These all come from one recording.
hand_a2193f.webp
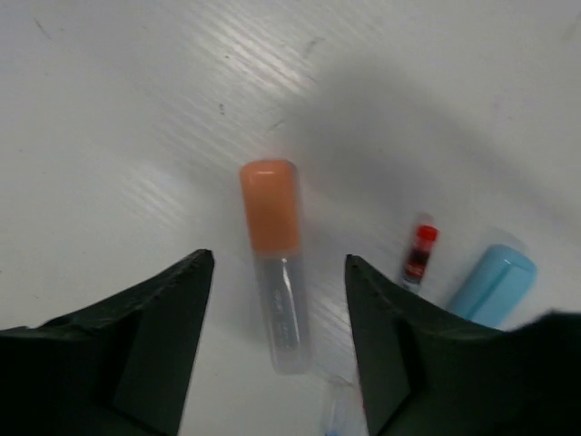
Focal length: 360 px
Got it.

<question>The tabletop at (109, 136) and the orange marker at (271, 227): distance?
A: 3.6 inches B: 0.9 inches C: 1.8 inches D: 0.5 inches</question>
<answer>A</answer>
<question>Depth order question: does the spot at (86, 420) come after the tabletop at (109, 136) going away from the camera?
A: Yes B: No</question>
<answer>B</answer>
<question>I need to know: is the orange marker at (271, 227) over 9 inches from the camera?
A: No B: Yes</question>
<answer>A</answer>
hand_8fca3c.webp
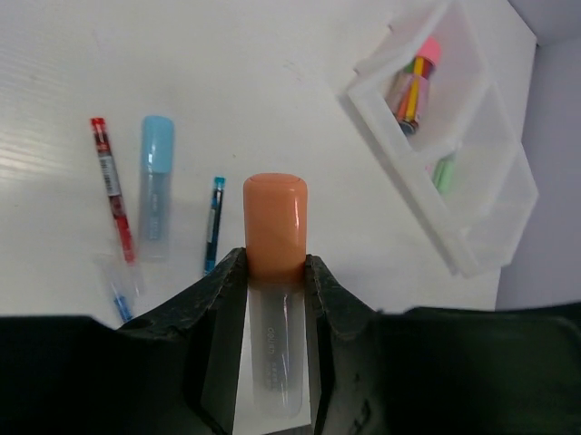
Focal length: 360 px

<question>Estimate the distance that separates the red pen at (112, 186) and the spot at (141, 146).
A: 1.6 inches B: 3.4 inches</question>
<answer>A</answer>
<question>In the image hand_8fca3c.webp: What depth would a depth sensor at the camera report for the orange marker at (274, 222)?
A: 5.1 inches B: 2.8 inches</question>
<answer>A</answer>
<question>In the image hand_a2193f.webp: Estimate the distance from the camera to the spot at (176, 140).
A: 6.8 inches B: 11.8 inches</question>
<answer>A</answer>
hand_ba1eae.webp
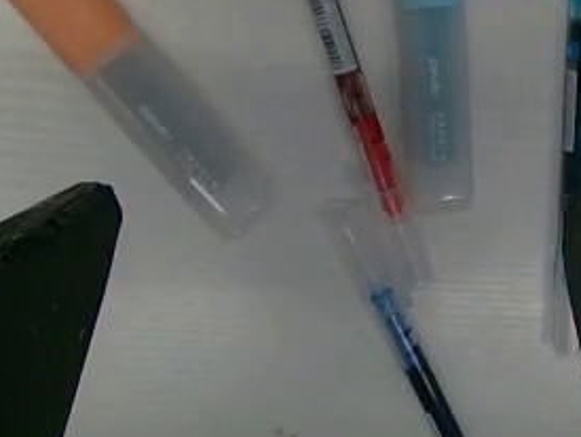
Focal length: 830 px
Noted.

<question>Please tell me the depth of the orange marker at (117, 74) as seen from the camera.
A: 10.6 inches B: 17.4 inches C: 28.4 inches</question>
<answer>A</answer>
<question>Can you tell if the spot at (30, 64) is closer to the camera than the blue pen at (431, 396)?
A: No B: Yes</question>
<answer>B</answer>
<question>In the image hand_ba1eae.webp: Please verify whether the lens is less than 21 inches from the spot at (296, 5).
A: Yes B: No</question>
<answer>A</answer>
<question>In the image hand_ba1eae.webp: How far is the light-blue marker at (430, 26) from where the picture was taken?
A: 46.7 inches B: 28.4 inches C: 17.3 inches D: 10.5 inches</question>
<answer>D</answer>
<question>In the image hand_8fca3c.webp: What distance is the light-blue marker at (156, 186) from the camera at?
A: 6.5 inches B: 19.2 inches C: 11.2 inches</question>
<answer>C</answer>
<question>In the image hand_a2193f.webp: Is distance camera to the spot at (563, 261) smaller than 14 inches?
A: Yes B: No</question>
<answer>A</answer>
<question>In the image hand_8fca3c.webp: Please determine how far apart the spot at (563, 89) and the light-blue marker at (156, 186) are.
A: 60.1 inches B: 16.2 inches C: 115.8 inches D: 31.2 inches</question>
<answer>D</answer>
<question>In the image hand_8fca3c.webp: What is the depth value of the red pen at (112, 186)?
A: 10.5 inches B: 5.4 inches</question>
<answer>A</answer>
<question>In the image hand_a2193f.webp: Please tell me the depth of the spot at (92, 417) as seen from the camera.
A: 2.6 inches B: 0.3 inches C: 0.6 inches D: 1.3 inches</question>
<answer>A</answer>
